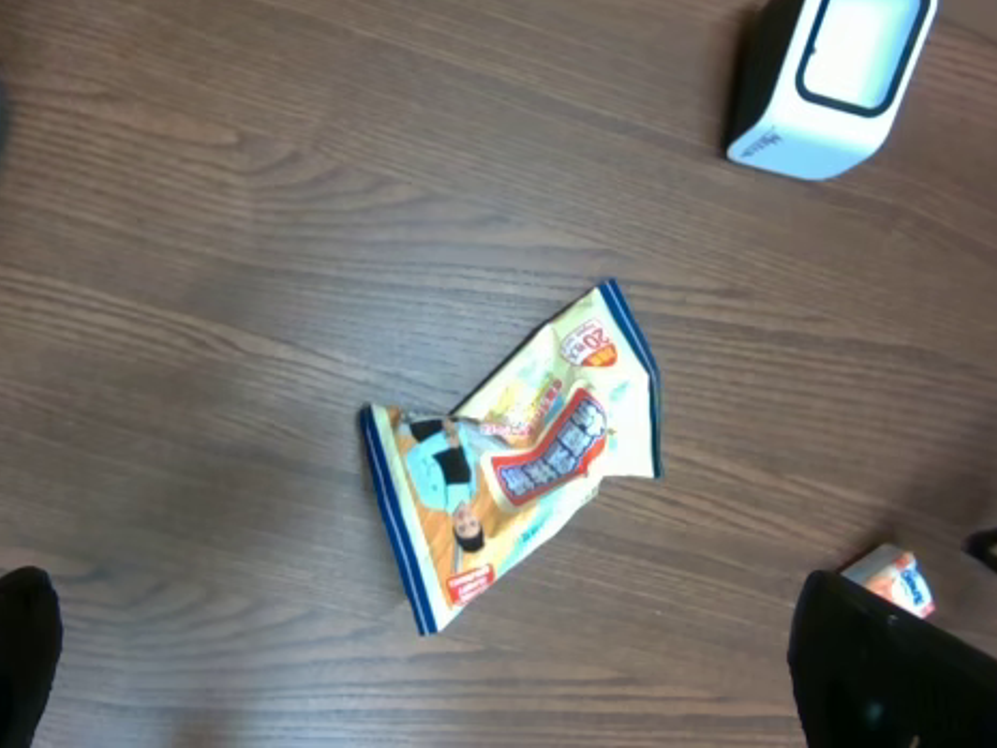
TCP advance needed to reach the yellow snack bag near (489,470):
27.5 centimetres
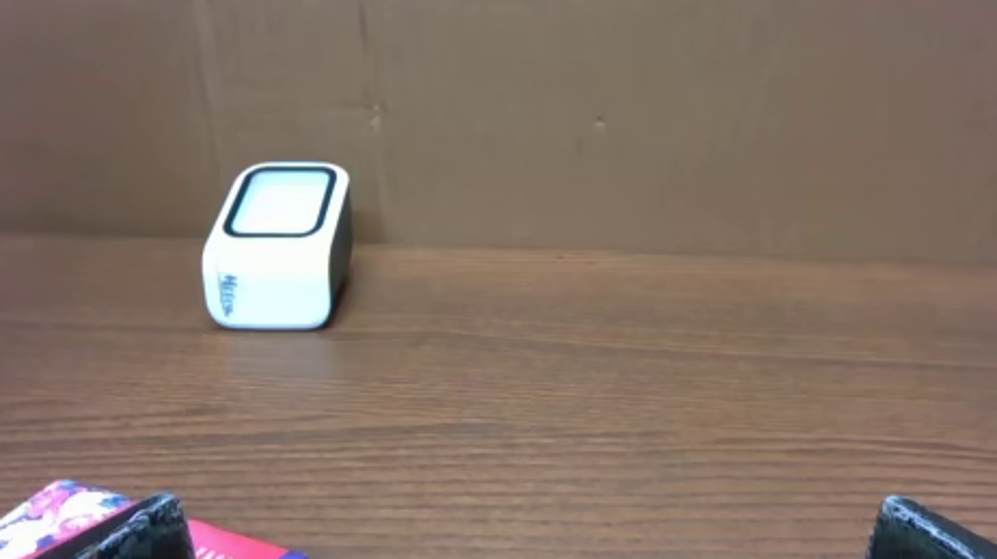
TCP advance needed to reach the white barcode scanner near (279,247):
38.2 centimetres
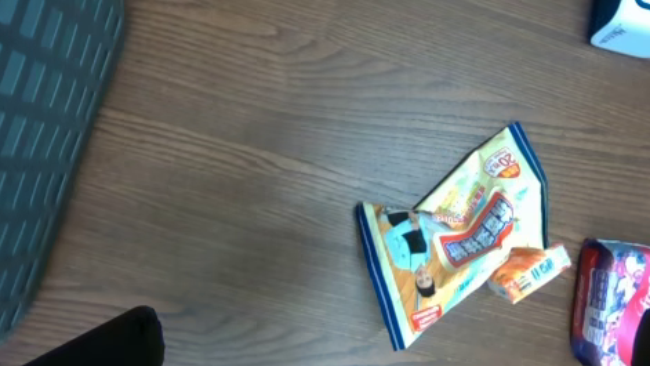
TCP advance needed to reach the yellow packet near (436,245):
27.8 centimetres
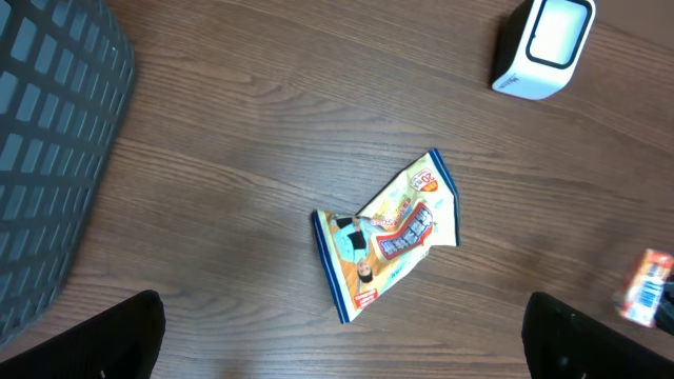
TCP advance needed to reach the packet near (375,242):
27.5 centimetres
